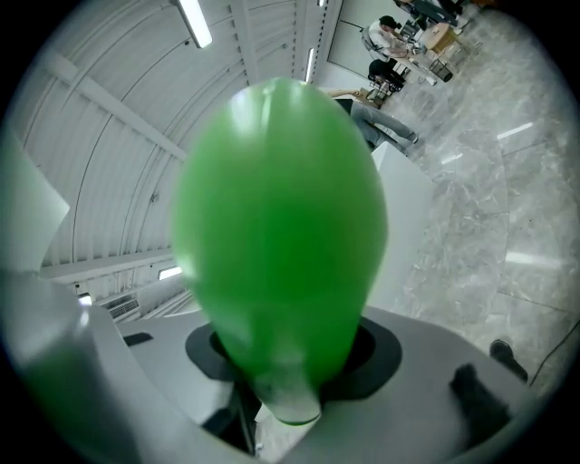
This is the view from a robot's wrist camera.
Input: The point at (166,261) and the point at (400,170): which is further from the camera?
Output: the point at (166,261)
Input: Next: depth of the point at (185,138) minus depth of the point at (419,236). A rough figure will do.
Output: about 28 inches
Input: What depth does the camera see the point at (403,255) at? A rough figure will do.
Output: about 32 inches
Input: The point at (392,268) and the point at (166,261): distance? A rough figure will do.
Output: about 143 inches
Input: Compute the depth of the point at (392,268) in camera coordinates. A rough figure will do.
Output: about 32 inches
